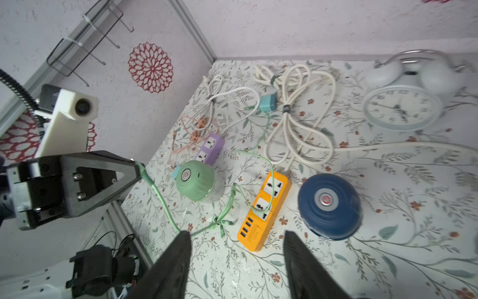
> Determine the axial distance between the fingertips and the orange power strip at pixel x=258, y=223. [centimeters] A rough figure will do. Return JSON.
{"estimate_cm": 18}
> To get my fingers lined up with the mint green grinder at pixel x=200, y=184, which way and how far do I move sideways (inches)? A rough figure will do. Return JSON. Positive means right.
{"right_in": -3}
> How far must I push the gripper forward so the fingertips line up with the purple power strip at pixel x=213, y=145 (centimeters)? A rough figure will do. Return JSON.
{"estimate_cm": 39}
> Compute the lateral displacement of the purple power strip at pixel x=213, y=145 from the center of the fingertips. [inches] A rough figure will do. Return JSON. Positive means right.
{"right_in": -3}
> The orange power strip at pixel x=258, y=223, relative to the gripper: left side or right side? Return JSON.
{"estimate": "right"}
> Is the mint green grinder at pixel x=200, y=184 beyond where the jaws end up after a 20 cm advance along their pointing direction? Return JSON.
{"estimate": true}
